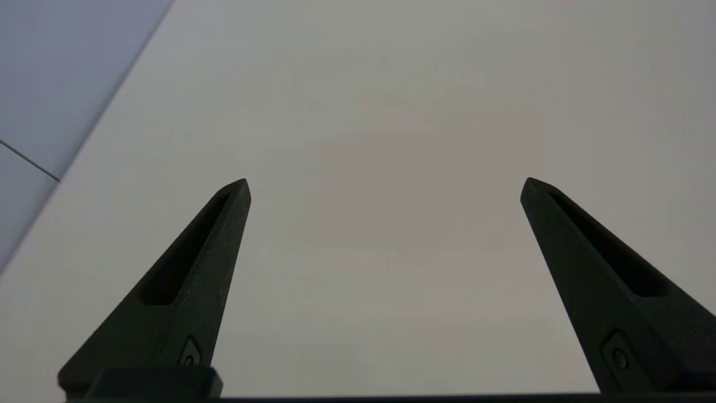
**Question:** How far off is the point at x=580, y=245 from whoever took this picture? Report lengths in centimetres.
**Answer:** Looks like 8.9 centimetres.

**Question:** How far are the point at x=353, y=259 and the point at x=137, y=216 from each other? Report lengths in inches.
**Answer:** About 6.7 inches, straight-line.

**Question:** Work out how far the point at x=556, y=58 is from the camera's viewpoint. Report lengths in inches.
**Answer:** The depth is 11.3 inches.

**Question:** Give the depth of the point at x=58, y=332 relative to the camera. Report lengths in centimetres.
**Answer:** Somewhere near 22.6 centimetres.

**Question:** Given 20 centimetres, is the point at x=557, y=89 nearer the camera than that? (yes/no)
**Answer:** No

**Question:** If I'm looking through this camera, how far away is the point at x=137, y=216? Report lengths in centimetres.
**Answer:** I'd say 26.6 centimetres.

